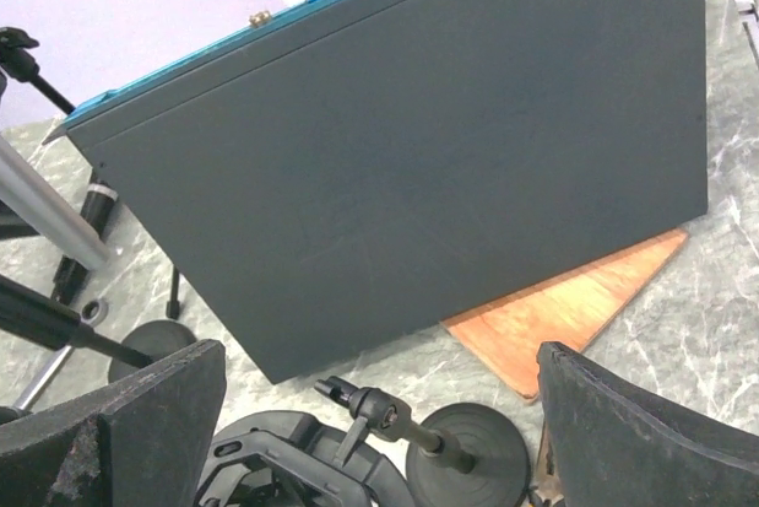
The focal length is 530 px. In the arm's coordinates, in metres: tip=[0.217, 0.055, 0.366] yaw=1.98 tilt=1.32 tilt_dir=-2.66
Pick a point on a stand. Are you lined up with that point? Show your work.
Stand: at (491, 467)
Going straight down, the gripper lands at: (503, 471)
Gap right in the image ≈ -0.010 m
Gap up in the image ≈ 0.003 m
Image right, in the arm's axes = (cos(yaw), sin(yaw)) = (cos(1.98), sin(1.98)) = (-0.398, 0.917)
Image up, in the arm's axes = (-sin(yaw), cos(yaw)) = (-0.917, -0.398)
Move = gap right × image right + gap up × image up = -0.010 × (-0.398, 0.917) + 0.003 × (-0.917, -0.398) = (0.001, -0.010) m
Target = tip + move = (0.217, 0.055) + (0.001, -0.010) = (0.218, 0.045) m
Length of the move = √(0.001² + (-0.010)²) = 0.010 m
Lined up (within 0.02 m)? 0.010 < 0.02, so yes
